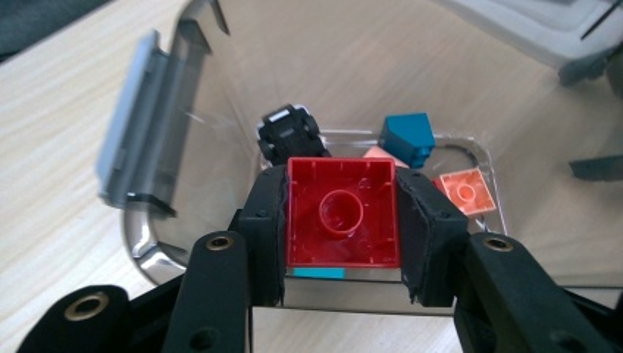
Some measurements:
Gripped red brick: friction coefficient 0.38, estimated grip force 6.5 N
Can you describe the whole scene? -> Your two black gripper fingers are pinching a red toy brick, with its hollow underside facing the camera. Below it is a clear plastic container with grey clips, holding blue, black and peach-coloured pieces. The container rests on a pale wood-grain surface.
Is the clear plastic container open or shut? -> Open
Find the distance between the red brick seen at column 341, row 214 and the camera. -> 10.8 cm from the camera.
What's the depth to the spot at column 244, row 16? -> Looks like 18.0 cm.
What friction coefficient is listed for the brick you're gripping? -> 0.38
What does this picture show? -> Your black gripper is holding a red toy brick above a clear plastic container with a few other bricks in it.
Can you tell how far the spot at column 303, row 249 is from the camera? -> It's roughly 10.0 cm from the lens.
